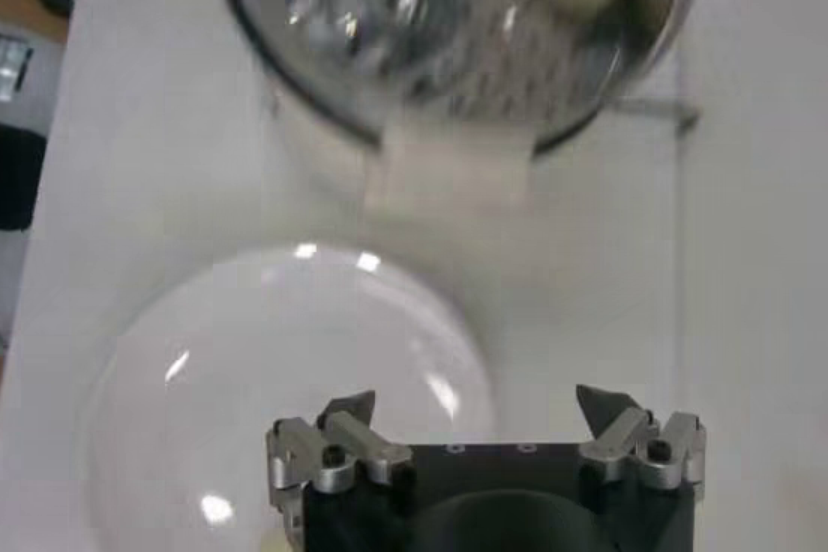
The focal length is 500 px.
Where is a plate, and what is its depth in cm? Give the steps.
Position in the image: (168, 420)
Endpoints: (95, 471), (446, 307)
Span in the image = √((446 − 95)² + (471 − 307)²) = 387 px
Real span ≈ 28.8 cm
Depth = focal length × real span / span in the image = 500 × 28.8 / 387 = 37.2 cm
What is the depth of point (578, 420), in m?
0.475
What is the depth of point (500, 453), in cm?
15.9
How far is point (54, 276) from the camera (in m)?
0.379
